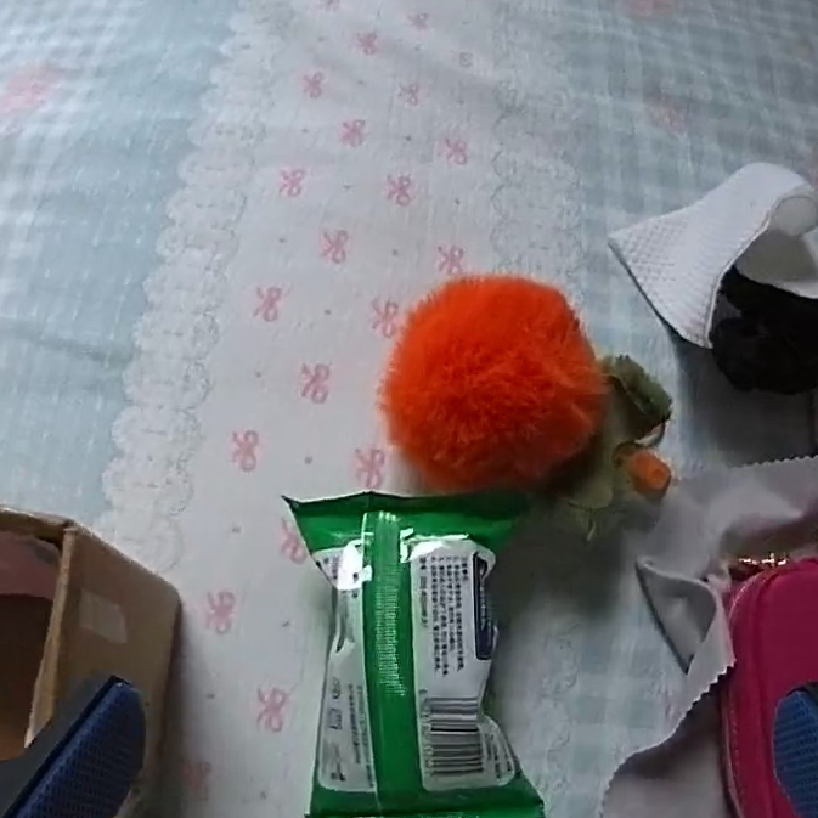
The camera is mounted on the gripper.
**Question:** If a banner gradually covered the image from the top down, which of the orange pompom keychain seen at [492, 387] or the green wipes packet seen at [411, 755] would be hidden first? Answer in JSON.
**Answer:** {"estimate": "the orange pompom keychain"}

**Question:** Once the picture is rotated 180 degrees, which would have the smaller top-origin y pixel value, the orange pompom keychain or the green wipes packet seen at [411, 755]? Answer in JSON.
**Answer:** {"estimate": "the green wipes packet"}

